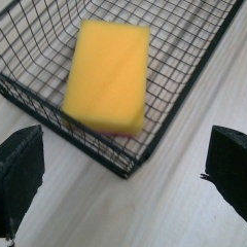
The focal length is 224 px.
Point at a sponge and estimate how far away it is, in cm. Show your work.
Pixel: (109, 77)
Endpoints: (70, 72), (145, 83)
Apparent size = sqrt((145 - 70)^2 + (83 - 72)^2) = 76 px
Actual size: about 6.8 cm
Distance from the camera = focal length * actual size / apparent size = 224 * 6.8 / 76 = 20.0 cm
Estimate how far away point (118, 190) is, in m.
0.198
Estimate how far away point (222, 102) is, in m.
0.228
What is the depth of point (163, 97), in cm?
22.8
